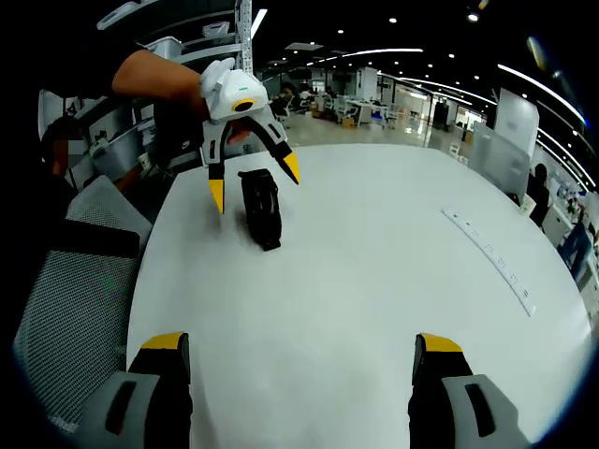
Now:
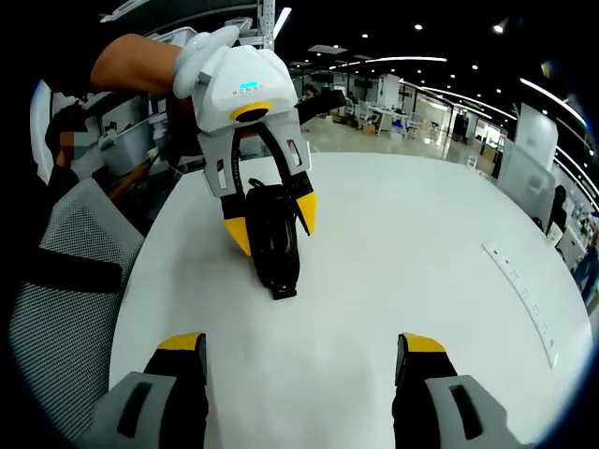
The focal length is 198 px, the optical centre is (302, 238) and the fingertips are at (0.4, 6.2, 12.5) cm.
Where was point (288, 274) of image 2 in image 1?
[273, 232]
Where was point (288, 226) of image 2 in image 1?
[272, 196]
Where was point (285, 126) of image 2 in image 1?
[266, 117]
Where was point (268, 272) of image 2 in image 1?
[258, 233]
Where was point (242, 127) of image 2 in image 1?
[233, 120]
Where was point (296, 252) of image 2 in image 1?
[278, 214]
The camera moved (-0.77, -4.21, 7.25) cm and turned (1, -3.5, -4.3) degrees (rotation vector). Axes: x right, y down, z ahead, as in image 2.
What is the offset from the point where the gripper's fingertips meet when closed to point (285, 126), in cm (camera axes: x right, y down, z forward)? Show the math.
In image 1: (266, 117)
Lens distortion: too large to triangulate
Depth by eye ≈ 15.5 cm
Right of the camera ≈ -1.5 cm
Down from the camera ≈ -9.9 cm
Offset = (right, down, depth) - fingertips = (-1.5, -9.9, 15.5) - (0.4, 6.2, 12.5) = (-1.9, -16.1, 3.0) cm
Would the fingertips close on that exact spot? no
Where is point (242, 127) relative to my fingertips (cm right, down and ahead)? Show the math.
In image 1: (233, 120)
Lens distortion: too large to triangulate
Depth by eye ≈ 15.3 cm
Right of the camera ≈ -5.4 cm
Down from the camera ≈ -10.0 cm
Offset = (right, down, depth) - fingertips = (-5.4, -10.0, 15.3) - (0.4, 6.2, 12.5) = (-5.8, -16.2, 2.8) cm
Would the fingertips close on that exact spot? no
